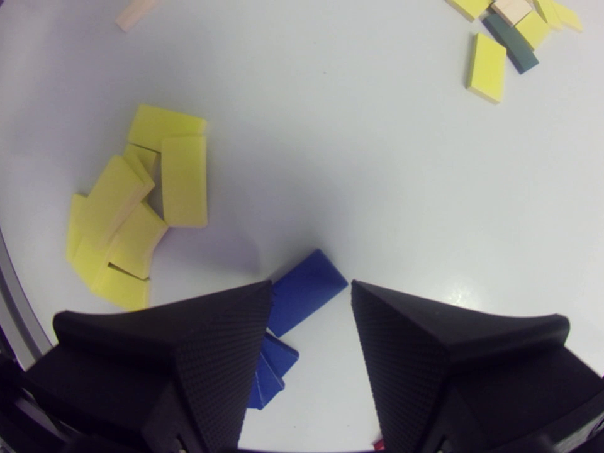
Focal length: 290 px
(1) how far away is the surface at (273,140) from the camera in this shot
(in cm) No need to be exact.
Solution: 13cm.
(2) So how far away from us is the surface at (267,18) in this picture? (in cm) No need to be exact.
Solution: 12cm.
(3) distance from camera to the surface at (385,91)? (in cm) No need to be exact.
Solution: 12cm.
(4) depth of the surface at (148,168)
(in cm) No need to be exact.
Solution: 13cm.
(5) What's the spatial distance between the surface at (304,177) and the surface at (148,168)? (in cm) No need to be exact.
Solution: 8cm.
